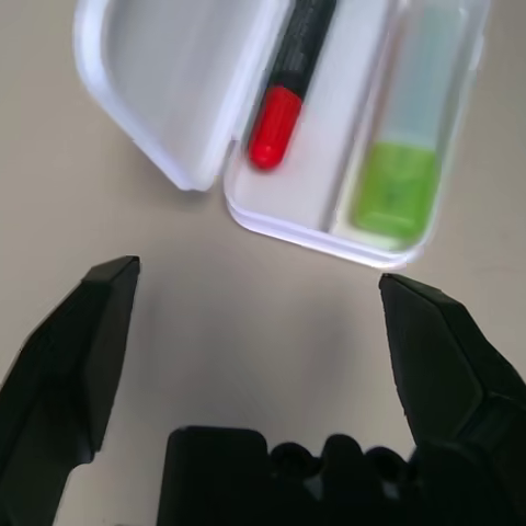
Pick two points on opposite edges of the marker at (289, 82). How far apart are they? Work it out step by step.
True span ~ 1.7 cm
Endpoints: (271, 76), (308, 88)
Span in pixels = sqrt((308 - 271)**2 + (88 - 76)**2) = 39 px
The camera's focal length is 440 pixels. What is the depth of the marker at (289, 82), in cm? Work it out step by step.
Depth = focal length * true span / span in pixels = 440 * 1.7 / 39 = 19.2 cm
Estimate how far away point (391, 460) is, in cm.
6.2
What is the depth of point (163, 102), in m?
0.144
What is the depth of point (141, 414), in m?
0.174
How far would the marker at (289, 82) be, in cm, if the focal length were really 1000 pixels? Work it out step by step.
Depth = focal length * true span / span in pixels = 1000 * 1.7 / 39 = 43.6 cm
